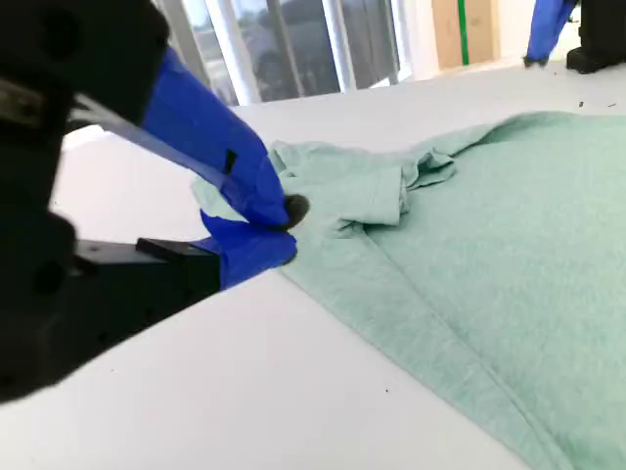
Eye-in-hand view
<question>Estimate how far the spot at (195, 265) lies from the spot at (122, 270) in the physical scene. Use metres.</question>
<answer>Approx. 0.018 metres</answer>
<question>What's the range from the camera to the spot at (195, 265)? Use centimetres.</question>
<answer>Approx. 9.5 centimetres</answer>
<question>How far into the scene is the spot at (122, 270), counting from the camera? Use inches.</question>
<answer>Approx. 3.1 inches</answer>
